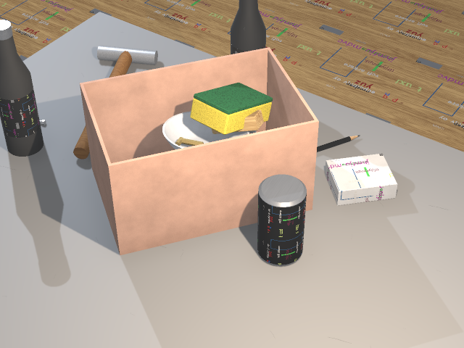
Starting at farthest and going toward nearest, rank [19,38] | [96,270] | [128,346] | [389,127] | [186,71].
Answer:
[19,38] → [389,127] → [186,71] → [96,270] → [128,346]

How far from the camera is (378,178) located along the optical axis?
134.3 centimetres

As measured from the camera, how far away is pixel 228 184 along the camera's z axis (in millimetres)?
1245

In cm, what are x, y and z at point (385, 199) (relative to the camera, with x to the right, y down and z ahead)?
(23.7, 3.9, 135.1)

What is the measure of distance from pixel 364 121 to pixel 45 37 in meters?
1.85

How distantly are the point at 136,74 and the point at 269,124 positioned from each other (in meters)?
0.25

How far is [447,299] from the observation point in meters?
1.20

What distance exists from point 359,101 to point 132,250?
5.404 feet

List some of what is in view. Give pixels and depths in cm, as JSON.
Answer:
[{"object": "can", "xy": [281, 219], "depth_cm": 118.3}, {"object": "hex key", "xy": [188, 142], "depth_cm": 129.3}]

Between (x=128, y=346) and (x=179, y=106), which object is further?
(x=179, y=106)

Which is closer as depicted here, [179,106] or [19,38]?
[179,106]

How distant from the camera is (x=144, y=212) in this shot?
1.23 meters

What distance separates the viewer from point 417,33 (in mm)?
3080

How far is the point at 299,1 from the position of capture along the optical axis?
325.2 cm

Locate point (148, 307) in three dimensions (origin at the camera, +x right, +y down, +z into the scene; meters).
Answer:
(-0.114, 0.181, 1.192)

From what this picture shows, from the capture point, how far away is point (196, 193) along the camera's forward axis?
123.6 centimetres

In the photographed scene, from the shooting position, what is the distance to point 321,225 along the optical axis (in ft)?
4.29

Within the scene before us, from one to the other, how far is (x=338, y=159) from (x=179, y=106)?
0.26 m
